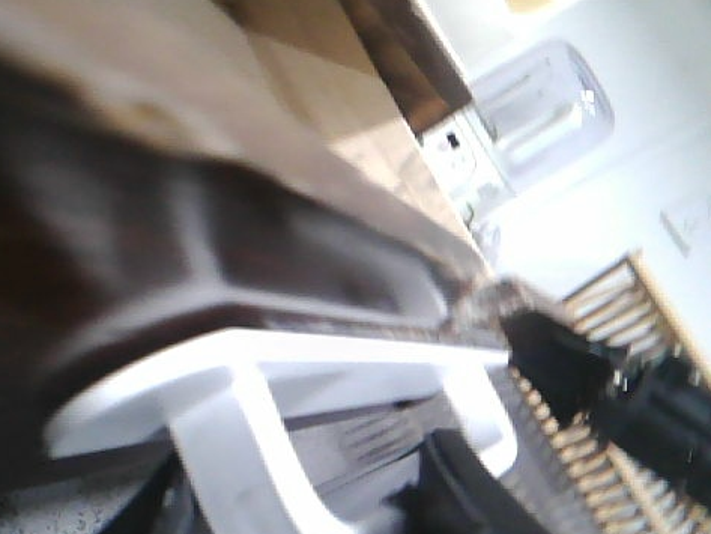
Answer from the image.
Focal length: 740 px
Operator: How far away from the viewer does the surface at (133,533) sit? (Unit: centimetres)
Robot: About 8.3 cm from the camera.
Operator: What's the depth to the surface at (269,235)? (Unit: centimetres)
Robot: The depth is 9.7 cm.
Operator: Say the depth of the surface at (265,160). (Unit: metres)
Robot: Roughly 0.097 m.
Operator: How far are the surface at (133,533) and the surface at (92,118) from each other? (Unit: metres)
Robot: Approximately 0.046 m.
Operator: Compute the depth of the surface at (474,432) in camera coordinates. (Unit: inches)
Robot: It's about 7.2 in away.
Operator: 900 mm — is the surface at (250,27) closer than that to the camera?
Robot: Yes.
